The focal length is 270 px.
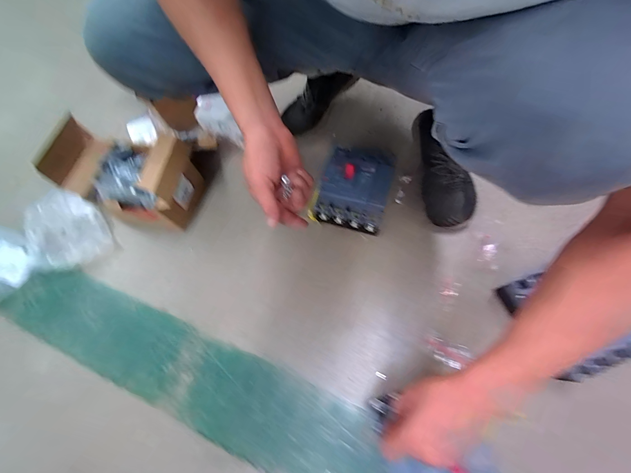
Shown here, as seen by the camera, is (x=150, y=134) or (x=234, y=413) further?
(x=150, y=134)

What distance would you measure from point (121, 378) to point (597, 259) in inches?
28.74

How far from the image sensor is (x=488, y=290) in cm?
52.2

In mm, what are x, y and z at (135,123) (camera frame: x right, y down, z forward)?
(-535, -337, 807)

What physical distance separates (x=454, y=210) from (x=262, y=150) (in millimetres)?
428

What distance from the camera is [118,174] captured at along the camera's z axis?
1.817 ft

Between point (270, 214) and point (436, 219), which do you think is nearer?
point (270, 214)

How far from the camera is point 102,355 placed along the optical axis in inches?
21.07

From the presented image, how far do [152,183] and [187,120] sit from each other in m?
0.335

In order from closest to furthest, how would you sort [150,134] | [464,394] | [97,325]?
[464,394] < [97,325] < [150,134]

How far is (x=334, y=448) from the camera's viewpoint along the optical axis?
461mm

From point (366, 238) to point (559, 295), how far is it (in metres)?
0.349

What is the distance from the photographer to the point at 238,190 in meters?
0.662

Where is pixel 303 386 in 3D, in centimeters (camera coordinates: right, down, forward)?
(-2.3, 28.0, 50.5)

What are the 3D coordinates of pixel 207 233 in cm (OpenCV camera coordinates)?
(-25.7, -0.8, 64.4)

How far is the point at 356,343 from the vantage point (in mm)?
533

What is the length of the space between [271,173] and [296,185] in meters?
0.038

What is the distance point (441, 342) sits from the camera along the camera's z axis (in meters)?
0.502

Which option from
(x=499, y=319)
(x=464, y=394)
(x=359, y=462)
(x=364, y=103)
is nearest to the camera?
(x=464, y=394)

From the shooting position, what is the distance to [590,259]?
26.9 cm

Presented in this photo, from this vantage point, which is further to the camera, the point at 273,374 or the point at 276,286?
the point at 276,286

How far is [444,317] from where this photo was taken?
1.700 ft

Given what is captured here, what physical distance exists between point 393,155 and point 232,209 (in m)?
0.420
